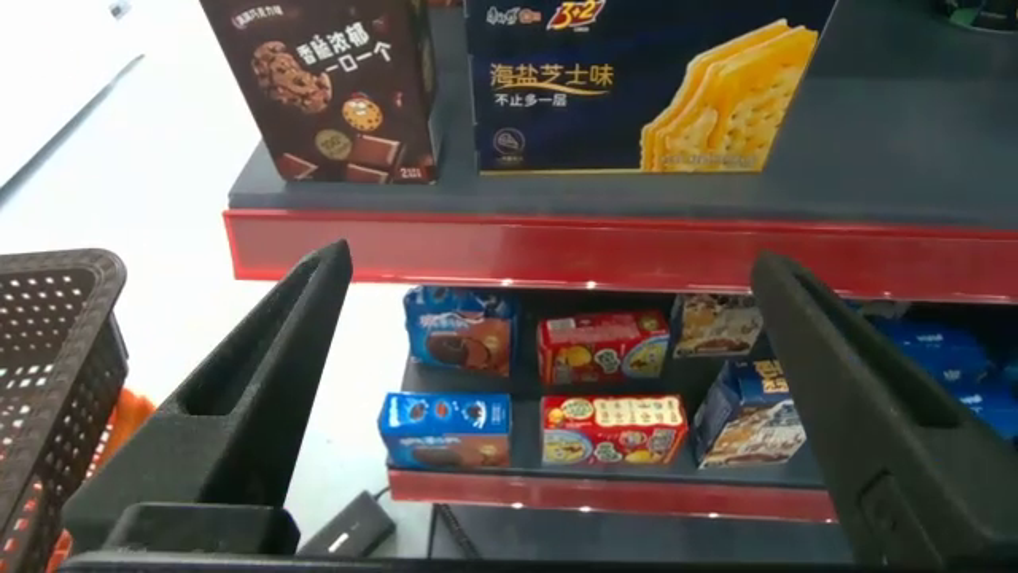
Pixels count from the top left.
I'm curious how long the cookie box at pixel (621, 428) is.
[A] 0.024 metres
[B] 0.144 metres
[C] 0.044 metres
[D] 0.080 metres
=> B
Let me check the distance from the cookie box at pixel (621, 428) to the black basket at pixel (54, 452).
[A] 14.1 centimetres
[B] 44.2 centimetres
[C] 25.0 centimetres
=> B
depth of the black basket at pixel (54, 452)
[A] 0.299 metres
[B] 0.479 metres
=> A
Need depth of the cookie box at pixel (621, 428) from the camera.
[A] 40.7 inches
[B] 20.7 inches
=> B
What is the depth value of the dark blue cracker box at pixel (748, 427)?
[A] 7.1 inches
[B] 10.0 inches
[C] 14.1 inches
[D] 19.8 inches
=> D
